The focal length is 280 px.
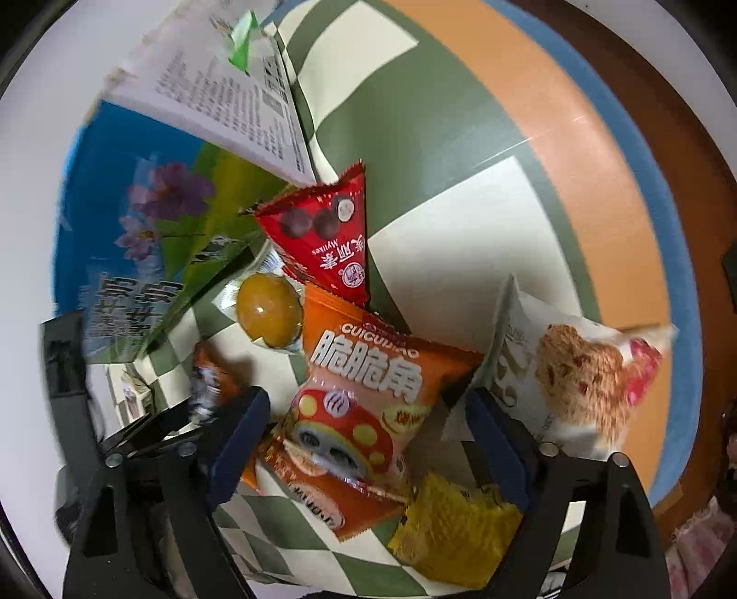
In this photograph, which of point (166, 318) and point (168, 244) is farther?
point (166, 318)

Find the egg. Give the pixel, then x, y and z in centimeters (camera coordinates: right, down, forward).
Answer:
(270,311), at (-5.0, 0.1, 14.4)

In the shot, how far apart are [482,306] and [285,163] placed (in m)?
0.102

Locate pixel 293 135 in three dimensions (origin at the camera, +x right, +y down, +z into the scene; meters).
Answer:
(-0.037, -0.090, 0.123)

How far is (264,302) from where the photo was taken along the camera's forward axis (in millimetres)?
144

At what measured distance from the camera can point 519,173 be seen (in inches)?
3.35

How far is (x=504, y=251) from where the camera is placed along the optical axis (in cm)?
9.4

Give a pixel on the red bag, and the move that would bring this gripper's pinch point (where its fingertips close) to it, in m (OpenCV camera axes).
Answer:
(327,240), offset (-0.017, -0.065, -0.017)

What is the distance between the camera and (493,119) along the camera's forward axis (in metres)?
0.083

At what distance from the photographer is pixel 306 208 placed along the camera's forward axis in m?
0.103

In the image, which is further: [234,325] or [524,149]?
[234,325]

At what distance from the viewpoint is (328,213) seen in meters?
0.108

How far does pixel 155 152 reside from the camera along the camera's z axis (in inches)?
2.59

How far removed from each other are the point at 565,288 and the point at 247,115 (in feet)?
0.471

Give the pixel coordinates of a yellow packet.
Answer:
(456, 521)

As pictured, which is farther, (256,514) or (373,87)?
(256,514)

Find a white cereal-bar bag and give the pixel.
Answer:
(581, 369)

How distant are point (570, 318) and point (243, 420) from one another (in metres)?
0.119

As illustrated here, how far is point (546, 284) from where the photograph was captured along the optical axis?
0.288ft

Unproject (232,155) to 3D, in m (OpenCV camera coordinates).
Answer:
(-0.050, -0.058, 0.087)

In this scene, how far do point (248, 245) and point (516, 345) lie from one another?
0.501 feet
